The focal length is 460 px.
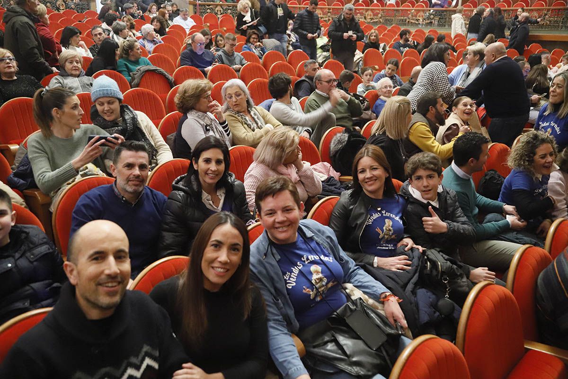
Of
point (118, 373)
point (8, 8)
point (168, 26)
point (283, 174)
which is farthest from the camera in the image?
point (168, 26)

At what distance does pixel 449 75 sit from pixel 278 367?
492 centimetres

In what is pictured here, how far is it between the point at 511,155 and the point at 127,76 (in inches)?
152

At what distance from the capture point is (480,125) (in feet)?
13.7

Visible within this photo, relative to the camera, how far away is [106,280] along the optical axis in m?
1.20

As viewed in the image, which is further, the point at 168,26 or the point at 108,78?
the point at 168,26

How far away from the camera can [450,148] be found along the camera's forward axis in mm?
3334

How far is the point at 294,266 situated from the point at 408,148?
1.93 metres

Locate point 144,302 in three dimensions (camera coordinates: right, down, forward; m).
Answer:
(-0.41, 0.33, 1.34)

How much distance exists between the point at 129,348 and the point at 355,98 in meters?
3.78

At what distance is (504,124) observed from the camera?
4.16 meters

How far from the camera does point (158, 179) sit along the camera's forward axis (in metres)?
2.63

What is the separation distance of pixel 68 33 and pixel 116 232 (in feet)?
16.5

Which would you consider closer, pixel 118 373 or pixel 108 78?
pixel 118 373

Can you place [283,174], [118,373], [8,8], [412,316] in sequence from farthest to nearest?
[8,8], [283,174], [412,316], [118,373]

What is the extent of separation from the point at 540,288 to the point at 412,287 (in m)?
0.52

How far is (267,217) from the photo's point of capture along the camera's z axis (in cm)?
177

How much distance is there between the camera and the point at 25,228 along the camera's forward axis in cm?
177

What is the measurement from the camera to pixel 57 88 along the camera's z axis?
2.58 m

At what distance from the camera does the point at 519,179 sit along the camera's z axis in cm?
278

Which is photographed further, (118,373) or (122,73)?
(122,73)

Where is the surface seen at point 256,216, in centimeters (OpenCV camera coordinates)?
(-15, 14, 241)

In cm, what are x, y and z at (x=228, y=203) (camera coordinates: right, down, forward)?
(-29, 7, 234)
